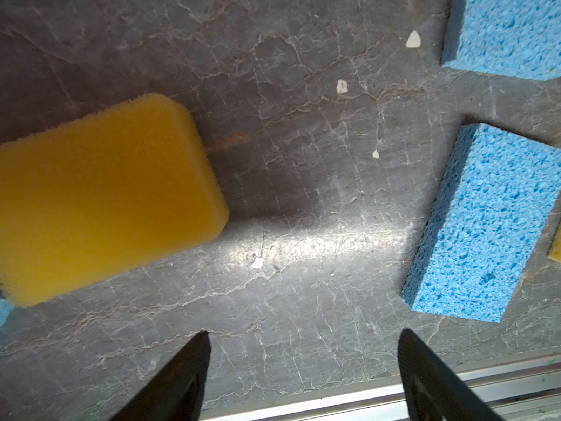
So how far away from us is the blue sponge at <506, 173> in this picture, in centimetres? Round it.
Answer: 15
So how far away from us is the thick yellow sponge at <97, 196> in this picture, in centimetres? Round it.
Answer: 11
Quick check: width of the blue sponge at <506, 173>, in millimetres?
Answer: 77
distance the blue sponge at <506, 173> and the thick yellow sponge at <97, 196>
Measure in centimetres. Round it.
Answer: 23
